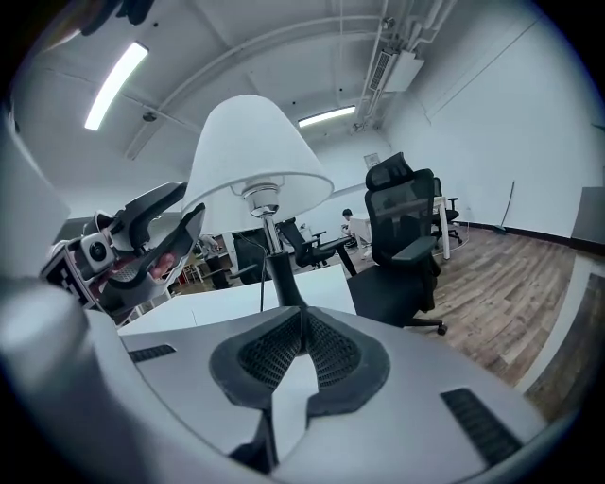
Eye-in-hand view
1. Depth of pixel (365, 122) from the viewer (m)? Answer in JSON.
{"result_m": 3.103}
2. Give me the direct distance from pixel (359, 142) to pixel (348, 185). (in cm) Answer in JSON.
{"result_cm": 136.9}
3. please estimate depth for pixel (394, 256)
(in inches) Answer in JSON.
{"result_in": 17.5}
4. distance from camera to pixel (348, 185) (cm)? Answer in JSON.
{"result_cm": 394.0}
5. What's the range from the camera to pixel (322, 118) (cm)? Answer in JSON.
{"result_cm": 240.9}
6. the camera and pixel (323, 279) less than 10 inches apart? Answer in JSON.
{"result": false}
